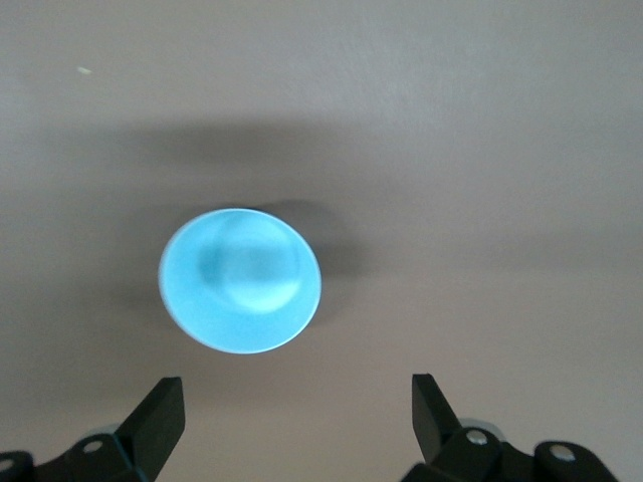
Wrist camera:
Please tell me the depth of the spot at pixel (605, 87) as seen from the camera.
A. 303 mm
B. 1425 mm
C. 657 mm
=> A
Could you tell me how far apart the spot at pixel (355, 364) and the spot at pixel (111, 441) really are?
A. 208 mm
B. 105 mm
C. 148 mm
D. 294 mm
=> D
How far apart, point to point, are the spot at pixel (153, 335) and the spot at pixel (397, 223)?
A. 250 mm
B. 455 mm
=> A
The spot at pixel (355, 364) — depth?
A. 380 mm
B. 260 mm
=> A
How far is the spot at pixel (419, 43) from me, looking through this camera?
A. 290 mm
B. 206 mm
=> A
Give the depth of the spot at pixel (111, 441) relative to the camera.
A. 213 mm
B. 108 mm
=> B
